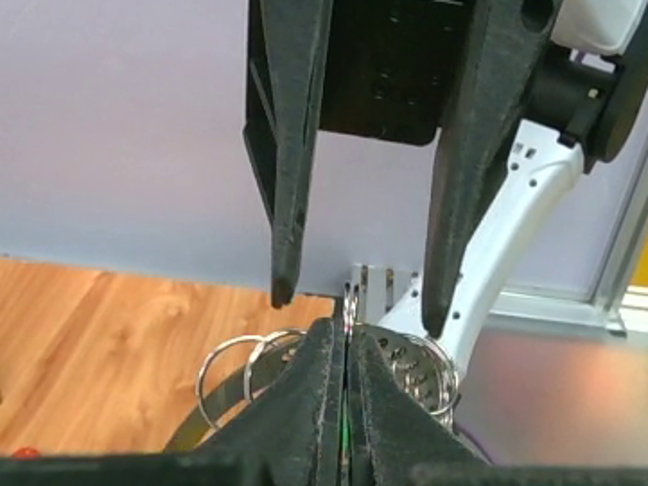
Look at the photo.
### How far is the spot at (621, 70) from where the picture was taken, in mm? A rough figure will do. Say it as you would aloud.
four hundred eighty-eight millimetres

### What's the range from the camera to the spot at (268, 409), in mm? A rough figure will do. Say it as you would aloud.
ninety-six millimetres

### What is the depth value of the spot at (440, 388), in mm? A rough figure will do. Say it as you would aloud.
four hundred sixty-five millimetres

### Length of the straight line joining the spot at (241, 51) and the spot at (169, 187), in mm? A rough figure will do. Say it as you would aloud.
one hundred eighty-one millimetres

### From the camera, how far is the spot at (209, 255), in mm? A rough figure will do. Say it as you would aloud.
eight hundred thirty-eight millimetres

### Depth reading at the spot at (241, 51), in mm? A rough figure will do. Say it as you would aloud.
seven hundred four millimetres

